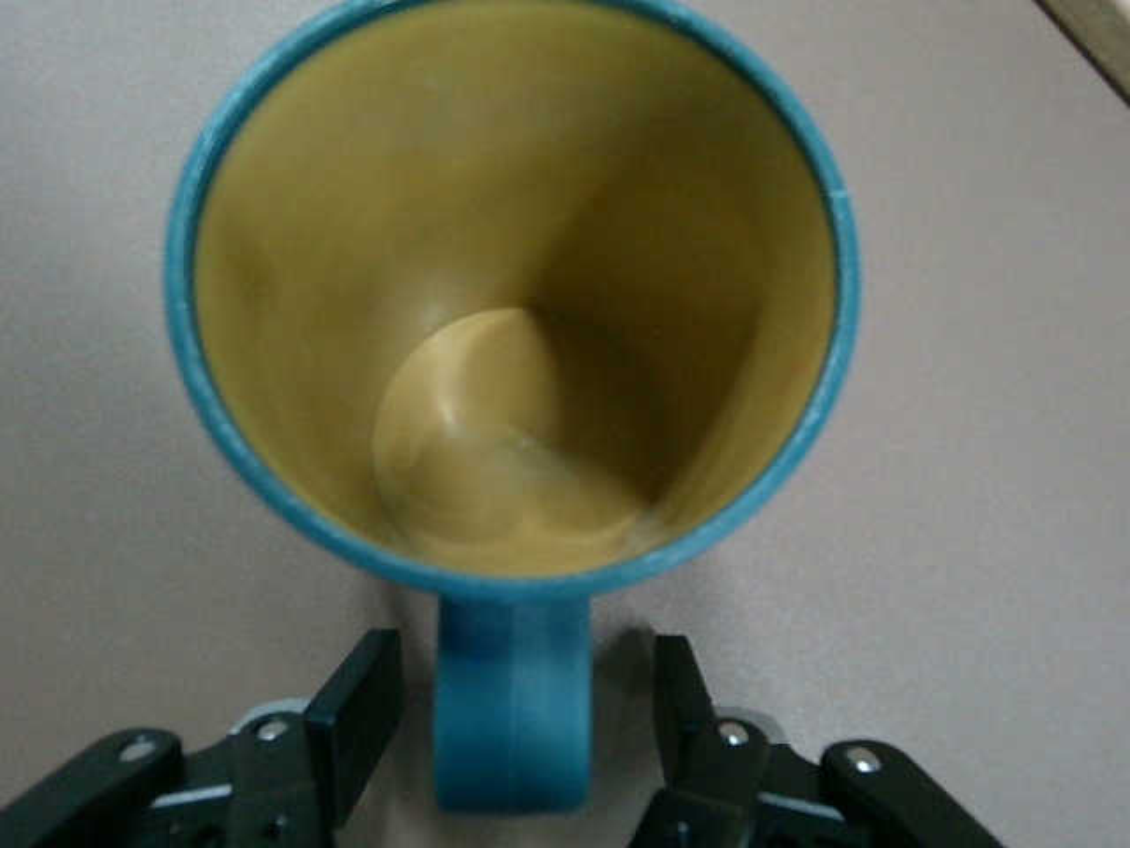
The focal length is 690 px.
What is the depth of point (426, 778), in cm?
15.1
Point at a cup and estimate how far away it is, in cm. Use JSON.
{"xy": [512, 264], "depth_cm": 15.2}
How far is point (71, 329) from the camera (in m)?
0.172
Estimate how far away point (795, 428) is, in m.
0.077
